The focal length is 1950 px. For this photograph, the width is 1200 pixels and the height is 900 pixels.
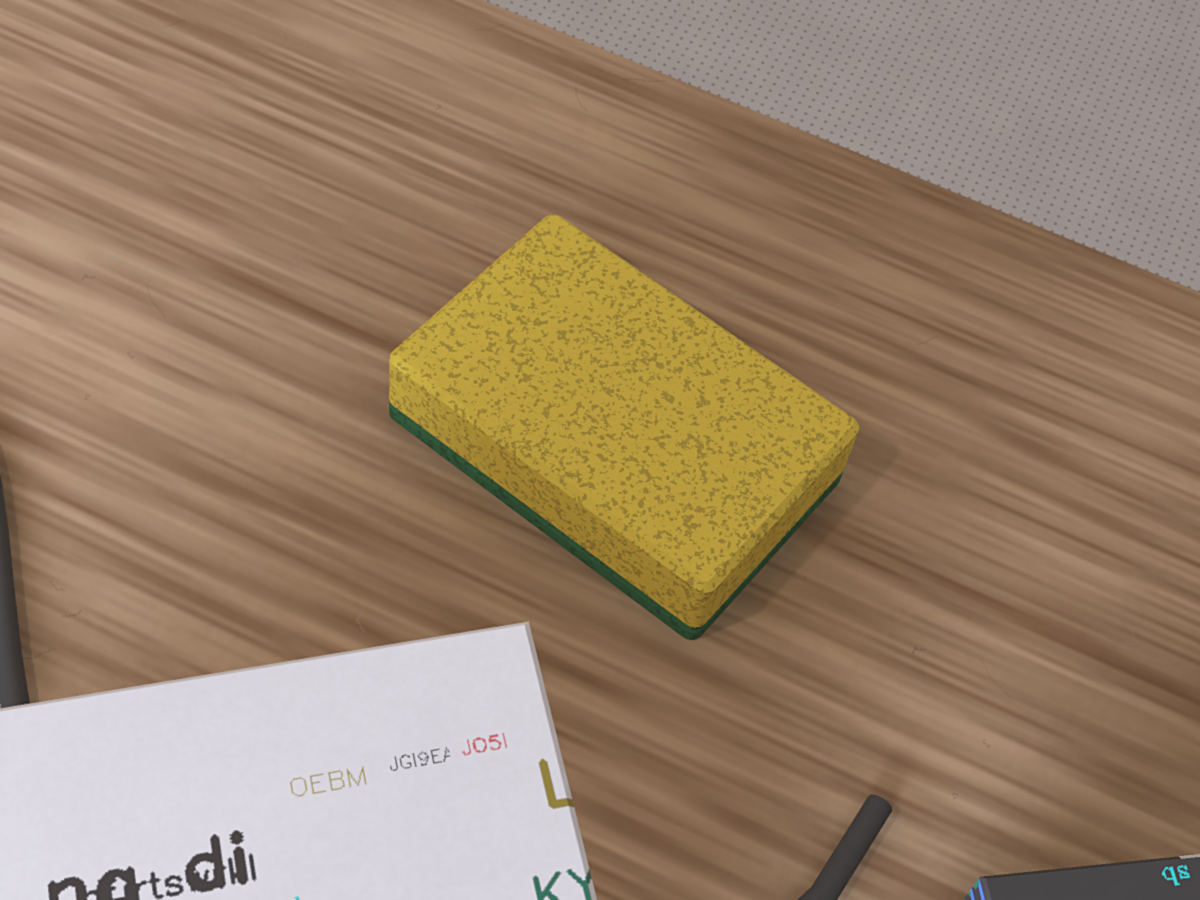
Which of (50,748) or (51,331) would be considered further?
(51,331)

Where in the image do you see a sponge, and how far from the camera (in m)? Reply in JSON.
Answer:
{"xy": [620, 422], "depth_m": 0.509}

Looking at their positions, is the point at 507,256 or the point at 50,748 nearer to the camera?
the point at 50,748

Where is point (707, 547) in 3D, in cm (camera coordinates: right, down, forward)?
(2.7, 2.5, 49.0)

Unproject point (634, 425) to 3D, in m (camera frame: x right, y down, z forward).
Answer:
(0.009, -0.006, 0.509)

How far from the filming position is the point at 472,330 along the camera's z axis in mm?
520

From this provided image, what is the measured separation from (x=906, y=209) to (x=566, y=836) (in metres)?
0.39

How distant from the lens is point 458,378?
0.51 meters

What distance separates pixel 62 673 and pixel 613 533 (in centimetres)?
14.2

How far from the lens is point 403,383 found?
0.52 m

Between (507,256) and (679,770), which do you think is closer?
(679,770)

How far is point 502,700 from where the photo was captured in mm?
251

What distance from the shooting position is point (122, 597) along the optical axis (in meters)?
0.50

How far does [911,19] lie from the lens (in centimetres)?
152.6

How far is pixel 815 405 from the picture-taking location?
0.52 meters

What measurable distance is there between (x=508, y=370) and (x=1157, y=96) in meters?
1.12

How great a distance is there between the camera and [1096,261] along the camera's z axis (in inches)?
23.36

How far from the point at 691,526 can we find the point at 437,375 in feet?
0.26
